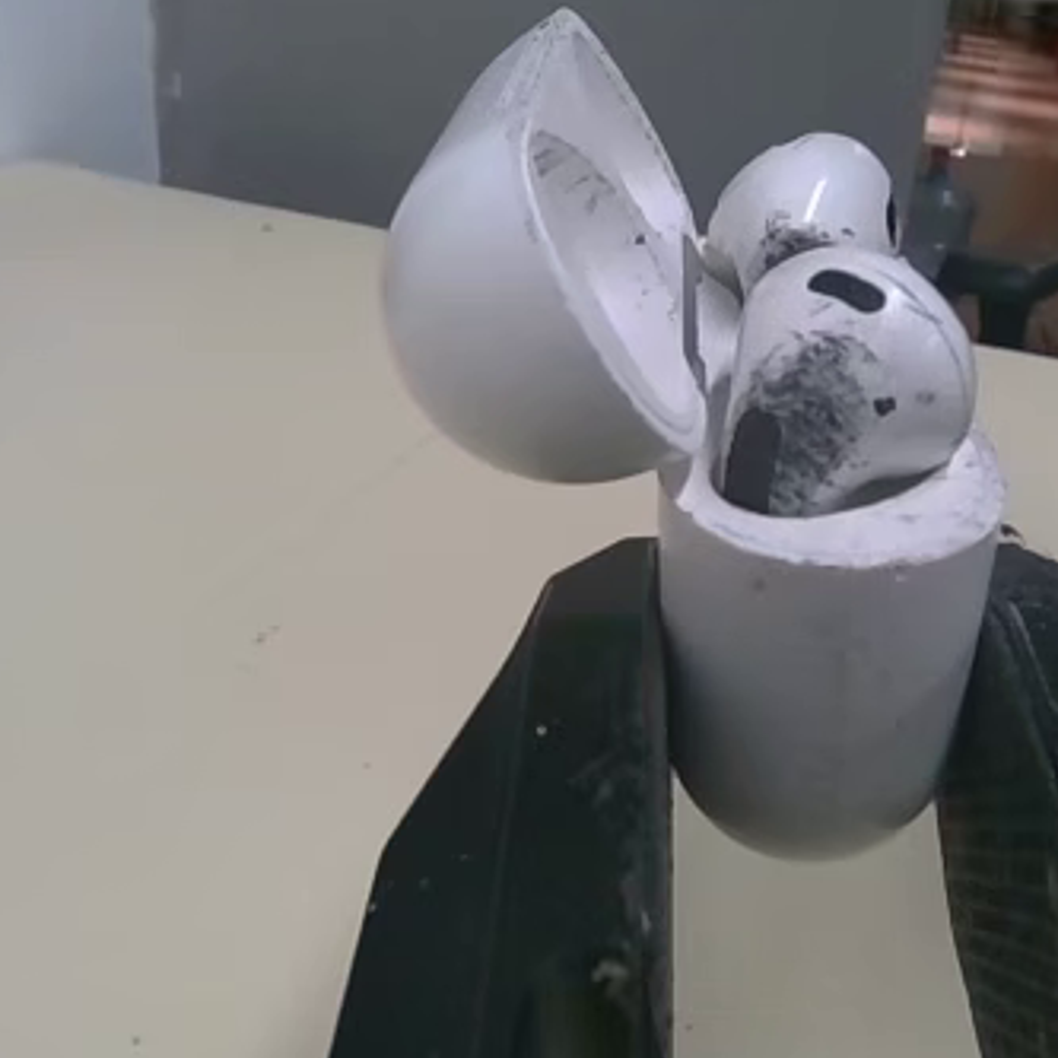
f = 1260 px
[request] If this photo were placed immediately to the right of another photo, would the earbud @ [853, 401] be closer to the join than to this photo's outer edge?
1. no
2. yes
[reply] 1
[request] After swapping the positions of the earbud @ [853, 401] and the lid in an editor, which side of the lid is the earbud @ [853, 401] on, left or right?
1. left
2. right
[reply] 1
